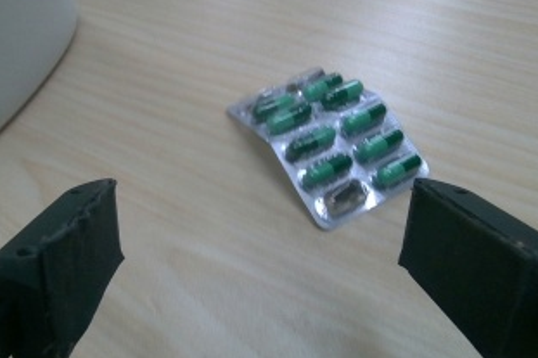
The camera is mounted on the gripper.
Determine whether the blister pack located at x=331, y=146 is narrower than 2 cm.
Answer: no
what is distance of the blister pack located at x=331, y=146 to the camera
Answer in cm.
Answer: 15.2 cm
